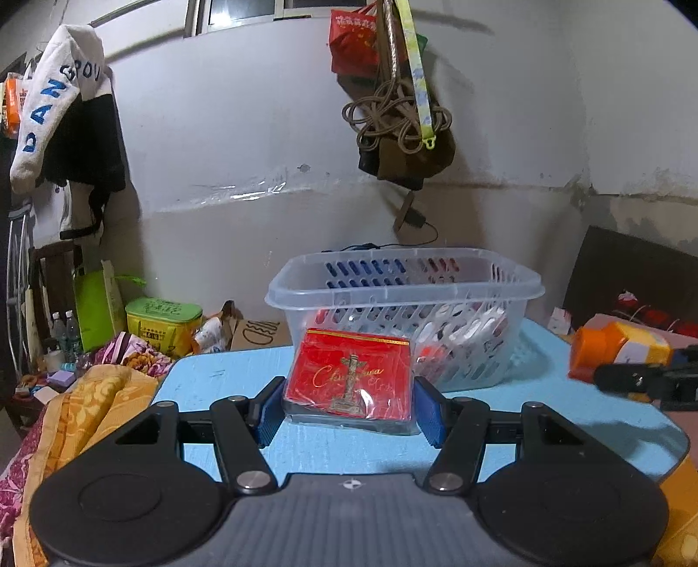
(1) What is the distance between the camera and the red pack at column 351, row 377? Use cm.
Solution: Roughly 13.5 centimeters.
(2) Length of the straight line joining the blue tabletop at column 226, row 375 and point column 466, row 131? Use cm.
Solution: Roughly 108.3 centimeters.
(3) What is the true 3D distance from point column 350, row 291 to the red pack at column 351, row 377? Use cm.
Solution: Roughly 15.0 centimeters.
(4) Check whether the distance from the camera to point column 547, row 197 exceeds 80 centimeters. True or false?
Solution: True.
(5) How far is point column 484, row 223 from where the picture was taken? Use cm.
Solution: Roughly 108.4 centimeters.
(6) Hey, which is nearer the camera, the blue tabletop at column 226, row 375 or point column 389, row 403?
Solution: Point column 389, row 403.
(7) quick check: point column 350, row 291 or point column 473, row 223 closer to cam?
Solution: Point column 350, row 291.
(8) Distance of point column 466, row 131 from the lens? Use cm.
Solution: Roughly 97.0 centimeters.
